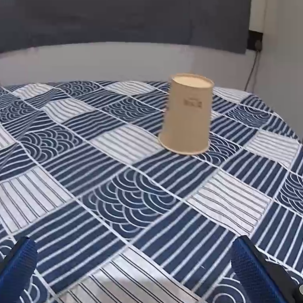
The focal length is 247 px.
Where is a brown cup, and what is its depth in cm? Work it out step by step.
Position in the image: (188, 114)
Opposite edges: (165, 112), (211, 116)
Span in pixels = sqrt((211 - 165)^2 + (116 - 112)^2) = 46 px
Real span: about 5.6 cm
Depth = focal length * real span / span in pixels = 247 * 5.6 / 46 = 30.1 cm
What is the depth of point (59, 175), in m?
0.27
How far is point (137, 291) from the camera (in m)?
0.16
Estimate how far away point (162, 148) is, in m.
0.31
